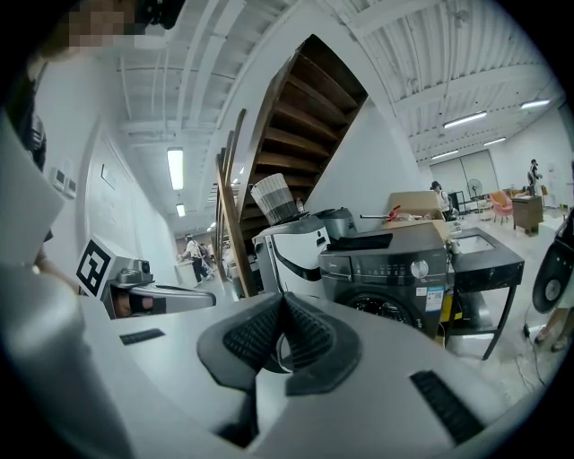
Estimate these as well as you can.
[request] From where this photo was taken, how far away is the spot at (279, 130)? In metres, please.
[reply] 1.28
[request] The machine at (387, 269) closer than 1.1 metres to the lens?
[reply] Yes
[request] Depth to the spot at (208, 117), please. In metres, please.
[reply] 1.26
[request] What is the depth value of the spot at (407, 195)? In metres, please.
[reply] 1.32
